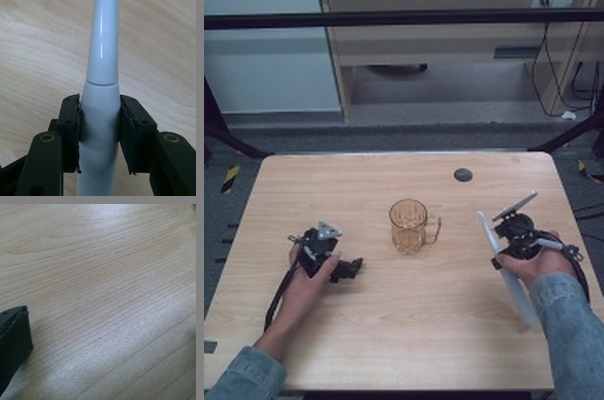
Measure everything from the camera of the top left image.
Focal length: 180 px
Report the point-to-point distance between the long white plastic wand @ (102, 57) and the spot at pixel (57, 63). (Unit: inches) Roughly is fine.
About 5 inches
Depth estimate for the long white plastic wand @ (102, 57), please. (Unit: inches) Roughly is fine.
About 3 inches
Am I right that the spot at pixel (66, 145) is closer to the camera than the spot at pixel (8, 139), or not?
Yes
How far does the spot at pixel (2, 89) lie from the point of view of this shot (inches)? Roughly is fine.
About 7 inches
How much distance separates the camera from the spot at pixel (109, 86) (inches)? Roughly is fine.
About 3 inches
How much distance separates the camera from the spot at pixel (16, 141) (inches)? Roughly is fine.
About 7 inches
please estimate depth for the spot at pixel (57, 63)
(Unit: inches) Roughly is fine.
About 7 inches
